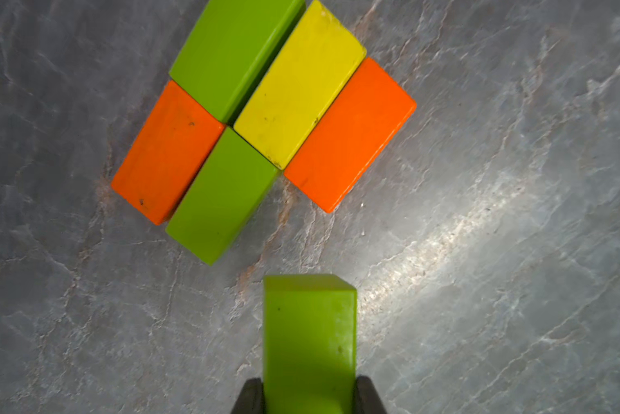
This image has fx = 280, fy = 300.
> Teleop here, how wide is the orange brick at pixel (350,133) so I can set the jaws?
Approximately 2.9 cm.
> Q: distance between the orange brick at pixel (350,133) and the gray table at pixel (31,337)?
Approximately 26.2 cm.
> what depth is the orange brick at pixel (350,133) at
Approximately 12.3 cm.
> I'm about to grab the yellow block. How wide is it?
Approximately 3.0 cm.
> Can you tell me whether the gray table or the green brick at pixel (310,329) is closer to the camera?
The green brick.
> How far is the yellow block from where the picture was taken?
Approximately 12.5 cm.
